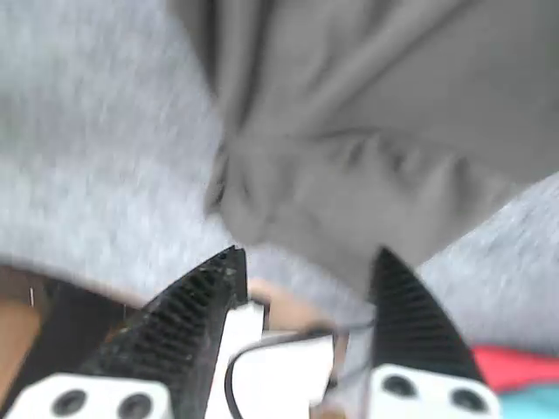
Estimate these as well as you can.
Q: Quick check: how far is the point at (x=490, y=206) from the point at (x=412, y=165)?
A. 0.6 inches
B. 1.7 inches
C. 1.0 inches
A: B
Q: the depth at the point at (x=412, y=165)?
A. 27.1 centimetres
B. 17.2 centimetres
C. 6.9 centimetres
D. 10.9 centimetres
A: B
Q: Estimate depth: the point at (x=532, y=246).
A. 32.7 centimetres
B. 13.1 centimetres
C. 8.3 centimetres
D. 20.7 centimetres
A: D
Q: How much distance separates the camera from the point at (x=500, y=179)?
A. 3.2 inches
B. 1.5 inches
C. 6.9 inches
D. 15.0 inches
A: C
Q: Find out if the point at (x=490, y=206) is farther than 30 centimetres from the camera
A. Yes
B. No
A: B
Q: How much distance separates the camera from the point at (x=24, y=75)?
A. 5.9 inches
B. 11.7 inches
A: A
